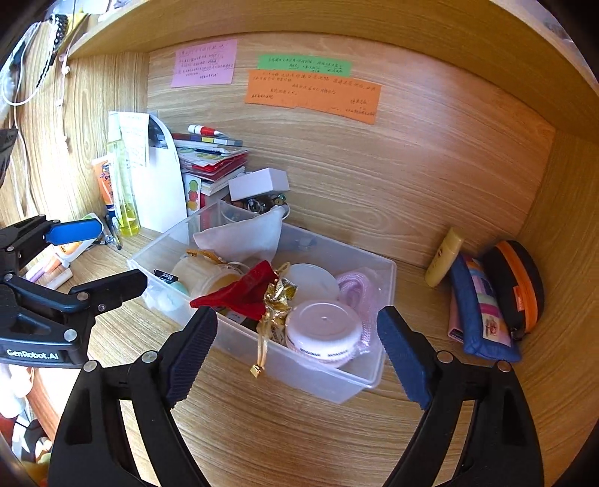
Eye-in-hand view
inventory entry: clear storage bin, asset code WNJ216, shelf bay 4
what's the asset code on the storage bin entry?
it's WNJ216

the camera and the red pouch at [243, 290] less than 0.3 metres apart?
yes

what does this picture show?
a clear plastic bin full of odds and ends on a wooden surface, with black robot gripper parts in the foreground.

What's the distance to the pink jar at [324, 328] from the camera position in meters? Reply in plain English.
Its depth is about 0.167 metres.

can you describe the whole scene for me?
a see-through bin holding a red pouch with a gold ribbon, a round white and pink container and other small items sits in the middle of a wooden nook. books, bottles and tubes are on the left, and a couple of pouches lean on the right. three handwritten notes are stuck to the back panel, and black gripper parts show at the front and left.

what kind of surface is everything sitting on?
it's all on a light wood-grain desk or shelf with matching wooden panels around it.

